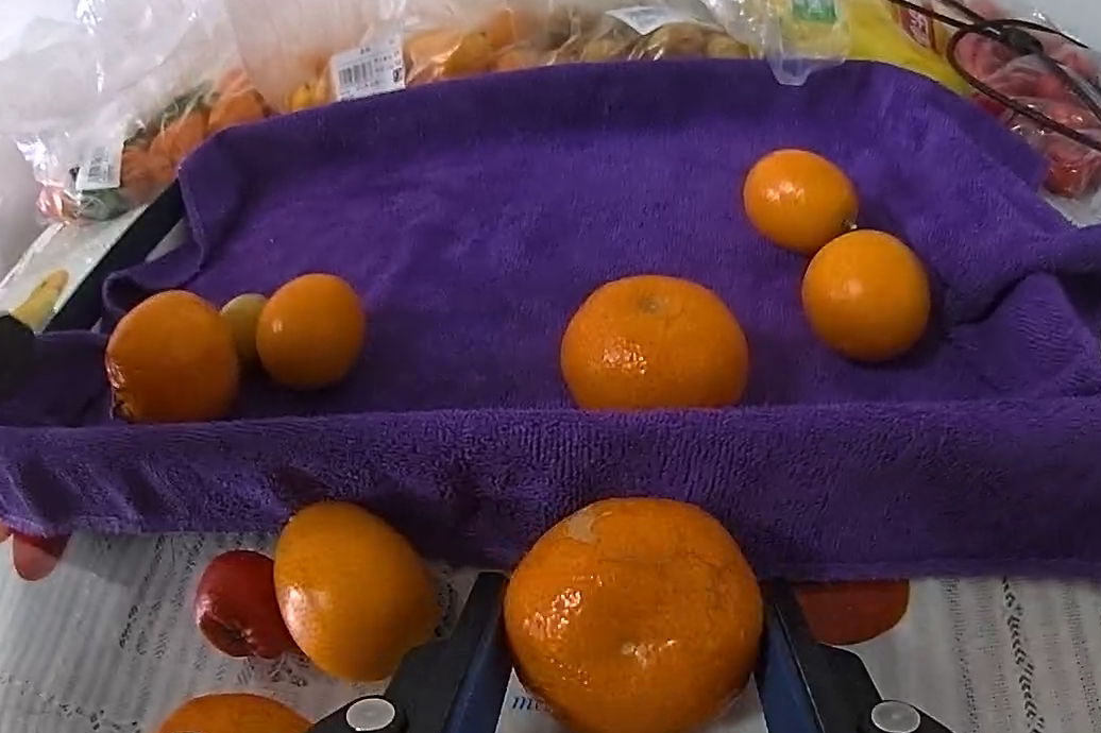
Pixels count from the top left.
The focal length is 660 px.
Suppose someone mistakenly exchanged the positions of the large orange located at 634,606 and the small red fruit located at 239,615. Would the large orange located at 634,606 end up on the left or right of the small red fruit located at 239,615 from this camera's view?
left

To push the small red fruit located at 239,615 toward the large orange located at 634,606, should I put my hand on the left or right side of the small red fruit located at 239,615, as seen from the camera?
left

